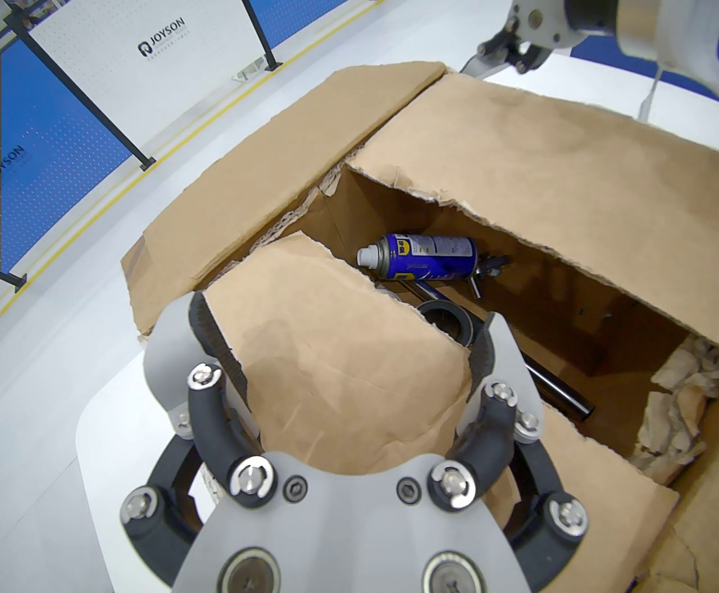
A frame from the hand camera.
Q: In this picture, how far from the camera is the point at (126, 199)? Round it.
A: ~203 centimetres.
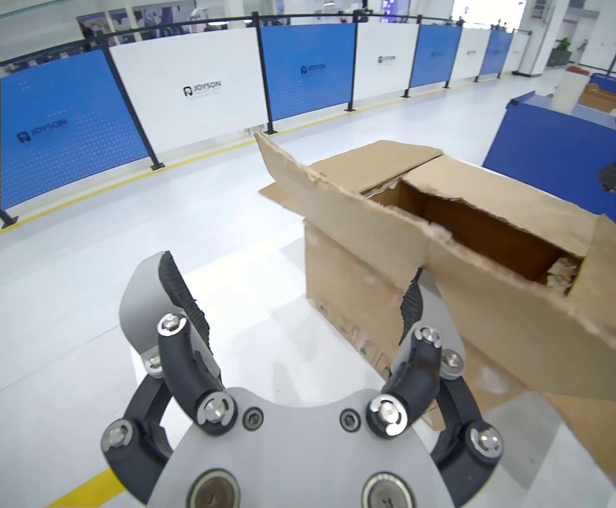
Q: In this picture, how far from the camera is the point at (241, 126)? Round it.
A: ~274 centimetres.
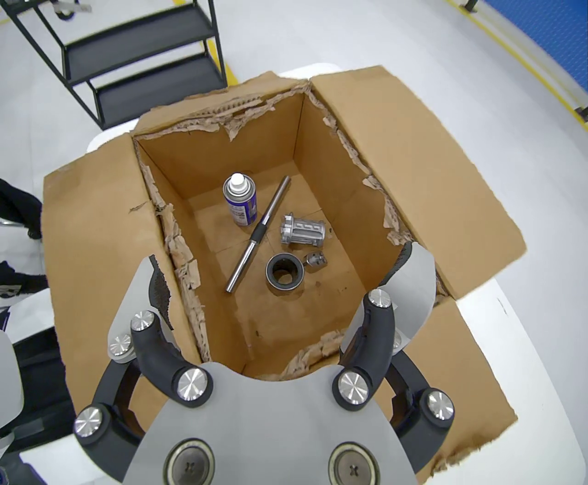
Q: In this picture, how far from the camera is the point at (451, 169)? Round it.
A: ~23 centimetres.
